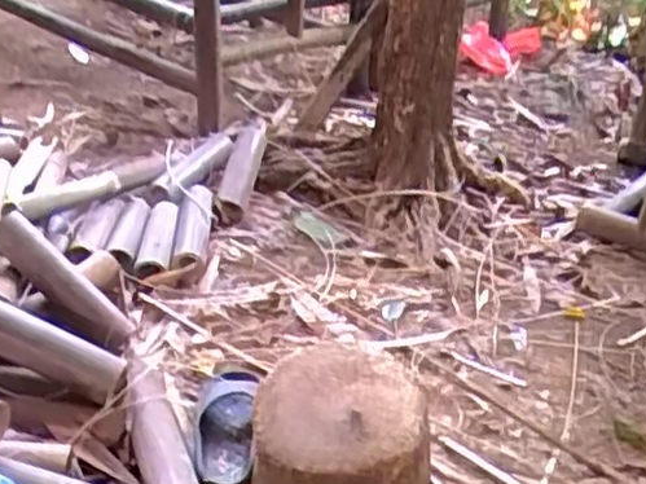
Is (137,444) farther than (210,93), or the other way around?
(210,93)

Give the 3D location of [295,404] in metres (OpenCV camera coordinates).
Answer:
(-0.040, 0.239, 1.260)

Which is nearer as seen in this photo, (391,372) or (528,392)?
(391,372)

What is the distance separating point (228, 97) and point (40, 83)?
57.9 centimetres

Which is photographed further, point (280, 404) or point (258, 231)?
point (258, 231)

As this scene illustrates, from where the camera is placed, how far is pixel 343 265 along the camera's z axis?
185.7 cm

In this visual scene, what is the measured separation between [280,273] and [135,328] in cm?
38.7

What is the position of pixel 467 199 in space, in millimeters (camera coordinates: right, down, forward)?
(358, -104, 2131)

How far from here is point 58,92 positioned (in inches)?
99.30

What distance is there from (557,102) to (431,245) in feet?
3.594

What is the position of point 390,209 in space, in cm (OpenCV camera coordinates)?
(15.1, -7.4, 193.8)

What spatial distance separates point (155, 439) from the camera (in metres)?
1.321

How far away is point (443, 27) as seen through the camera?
1918mm

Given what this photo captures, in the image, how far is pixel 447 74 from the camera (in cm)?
182.8

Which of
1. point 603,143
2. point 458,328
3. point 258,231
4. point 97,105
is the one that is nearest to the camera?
point 458,328

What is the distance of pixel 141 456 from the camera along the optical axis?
4.285ft

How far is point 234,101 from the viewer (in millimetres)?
2579

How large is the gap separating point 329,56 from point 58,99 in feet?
2.894

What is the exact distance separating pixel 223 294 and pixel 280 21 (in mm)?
1248

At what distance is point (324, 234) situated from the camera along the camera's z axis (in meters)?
1.937

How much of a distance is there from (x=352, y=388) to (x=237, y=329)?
0.450m

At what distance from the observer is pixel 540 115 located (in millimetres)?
2829

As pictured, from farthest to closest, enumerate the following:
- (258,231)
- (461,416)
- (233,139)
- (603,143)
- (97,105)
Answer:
(603,143), (97,105), (233,139), (258,231), (461,416)
